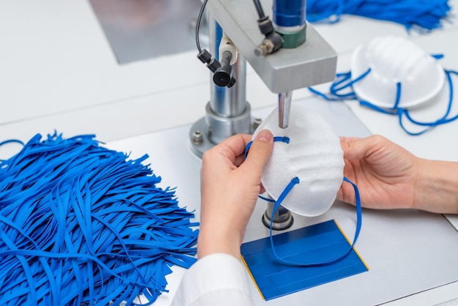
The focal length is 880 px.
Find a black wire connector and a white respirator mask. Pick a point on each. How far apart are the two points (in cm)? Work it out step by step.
Black wire connector: at (219, 68), depth ≈ 99.8 cm
White respirator mask: at (304, 162), depth ≈ 106.6 cm
Offset across the image ≈ 14.8 cm
Depth offset = 106.6 - 99.8 = 6.8 cm
Total distance = sqrt(offset across the image^2 + depth offset^2) = sqrt(14.8^2 + 6.8^2) = 16.3 cm
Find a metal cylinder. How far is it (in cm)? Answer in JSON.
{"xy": [226, 94], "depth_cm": 120.8}
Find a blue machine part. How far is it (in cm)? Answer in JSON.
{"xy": [301, 251], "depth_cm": 113.6}
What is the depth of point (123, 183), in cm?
118.6
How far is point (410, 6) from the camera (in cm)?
156.1
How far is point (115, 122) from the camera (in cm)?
133.8
